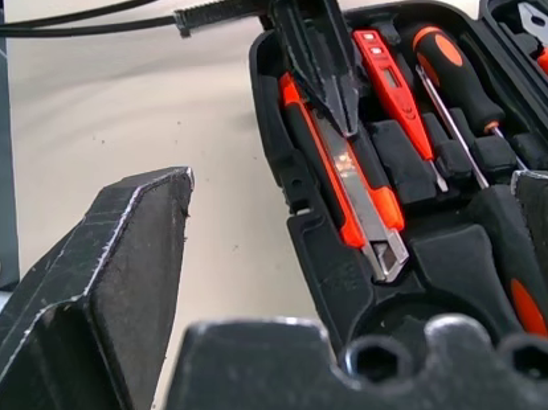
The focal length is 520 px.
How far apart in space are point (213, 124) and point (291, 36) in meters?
0.082

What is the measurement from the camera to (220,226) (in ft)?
0.871

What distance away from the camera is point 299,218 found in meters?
0.230

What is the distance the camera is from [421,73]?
0.289 meters

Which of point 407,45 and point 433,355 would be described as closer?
point 433,355

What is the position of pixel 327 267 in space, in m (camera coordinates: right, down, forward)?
(0.023, 0.026, 0.220)

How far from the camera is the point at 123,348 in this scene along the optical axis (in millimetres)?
69

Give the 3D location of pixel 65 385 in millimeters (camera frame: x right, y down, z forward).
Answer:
(-24, 21, 64)

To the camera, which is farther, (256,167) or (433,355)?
(256,167)

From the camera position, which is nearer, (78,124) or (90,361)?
(90,361)

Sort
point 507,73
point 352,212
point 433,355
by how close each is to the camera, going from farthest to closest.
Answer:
point 507,73 → point 352,212 → point 433,355

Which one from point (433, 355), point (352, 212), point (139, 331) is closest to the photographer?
point (433, 355)

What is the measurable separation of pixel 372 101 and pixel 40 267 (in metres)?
0.244

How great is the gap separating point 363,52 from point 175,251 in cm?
23.5

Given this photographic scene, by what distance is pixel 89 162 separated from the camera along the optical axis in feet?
0.969

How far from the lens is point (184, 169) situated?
0.103 m

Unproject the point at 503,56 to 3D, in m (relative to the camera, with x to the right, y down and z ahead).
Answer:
(0.132, -0.086, 0.285)

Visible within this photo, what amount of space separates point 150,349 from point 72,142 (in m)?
0.254

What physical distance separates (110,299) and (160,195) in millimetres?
25

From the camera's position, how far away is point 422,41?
0.302m

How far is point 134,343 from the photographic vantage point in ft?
0.236

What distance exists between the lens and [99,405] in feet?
0.225

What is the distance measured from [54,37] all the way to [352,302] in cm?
28.4
